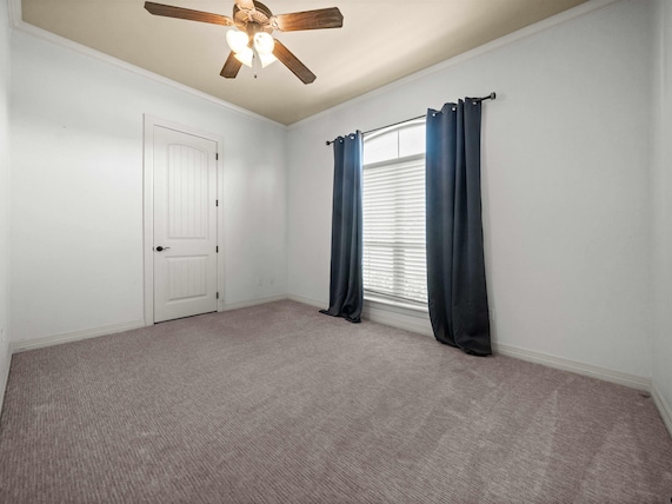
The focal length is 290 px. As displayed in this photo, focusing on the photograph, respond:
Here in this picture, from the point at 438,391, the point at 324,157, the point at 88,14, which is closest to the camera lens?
the point at 438,391

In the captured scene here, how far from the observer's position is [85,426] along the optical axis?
1553mm

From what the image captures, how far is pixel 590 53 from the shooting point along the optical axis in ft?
7.24

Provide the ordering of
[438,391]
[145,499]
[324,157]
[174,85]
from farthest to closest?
[324,157] > [174,85] > [438,391] > [145,499]

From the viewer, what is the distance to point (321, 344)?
2850 millimetres

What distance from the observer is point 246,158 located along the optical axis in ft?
14.0

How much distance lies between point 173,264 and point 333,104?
3.00 metres

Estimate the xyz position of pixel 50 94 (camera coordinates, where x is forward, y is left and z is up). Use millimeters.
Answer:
(2654, 2691, 1477)

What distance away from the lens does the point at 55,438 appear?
1453 mm

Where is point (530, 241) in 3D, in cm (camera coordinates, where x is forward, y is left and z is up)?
(248, -167, 9)

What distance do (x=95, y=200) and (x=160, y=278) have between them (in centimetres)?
105

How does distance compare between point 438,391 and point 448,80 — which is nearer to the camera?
point 438,391

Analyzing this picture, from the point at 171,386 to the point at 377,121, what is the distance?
3.43 meters

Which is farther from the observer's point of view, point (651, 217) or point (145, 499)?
point (651, 217)

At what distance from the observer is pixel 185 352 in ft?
8.53

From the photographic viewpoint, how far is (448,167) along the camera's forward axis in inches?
110

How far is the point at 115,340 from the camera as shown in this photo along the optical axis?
2.83 m

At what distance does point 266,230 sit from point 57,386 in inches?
119

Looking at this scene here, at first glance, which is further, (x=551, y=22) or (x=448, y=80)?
(x=448, y=80)

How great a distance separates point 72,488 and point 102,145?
9.99ft

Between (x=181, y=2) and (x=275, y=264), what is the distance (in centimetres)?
329

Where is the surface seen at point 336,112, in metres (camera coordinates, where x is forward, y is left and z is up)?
(4.04, 0.00, 1.98)

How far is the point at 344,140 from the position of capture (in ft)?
12.5
